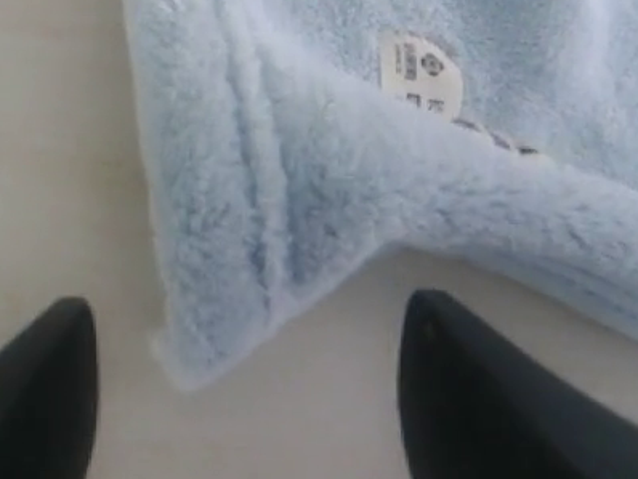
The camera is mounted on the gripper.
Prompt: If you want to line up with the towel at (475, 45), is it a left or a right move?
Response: Should be right.

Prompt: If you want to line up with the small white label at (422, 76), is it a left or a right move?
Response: Should be right.

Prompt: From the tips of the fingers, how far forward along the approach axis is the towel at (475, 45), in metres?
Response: The towel at (475, 45) is 0.089 metres ahead.

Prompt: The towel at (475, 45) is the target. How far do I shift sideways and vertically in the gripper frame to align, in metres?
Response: Go 0.052 metres to the right and 0.035 metres up.

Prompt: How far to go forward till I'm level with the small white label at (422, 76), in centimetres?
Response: 7.9 centimetres ahead.

